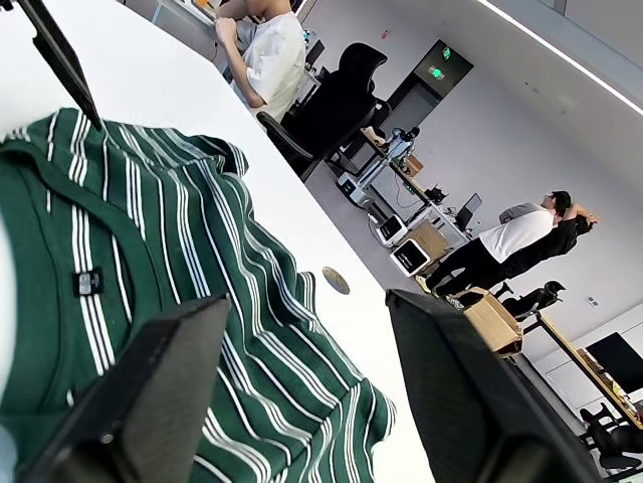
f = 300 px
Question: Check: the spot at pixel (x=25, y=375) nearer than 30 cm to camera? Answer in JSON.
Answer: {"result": true}

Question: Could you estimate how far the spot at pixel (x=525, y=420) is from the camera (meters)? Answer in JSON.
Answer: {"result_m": 0.052}

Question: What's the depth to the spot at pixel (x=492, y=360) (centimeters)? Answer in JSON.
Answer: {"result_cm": 6.2}

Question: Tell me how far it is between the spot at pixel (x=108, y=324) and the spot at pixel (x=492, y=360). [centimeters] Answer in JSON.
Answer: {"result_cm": 20.0}

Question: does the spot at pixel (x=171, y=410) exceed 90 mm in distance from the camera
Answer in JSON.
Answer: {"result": false}

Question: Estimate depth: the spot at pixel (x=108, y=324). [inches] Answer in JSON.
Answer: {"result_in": 7.1}

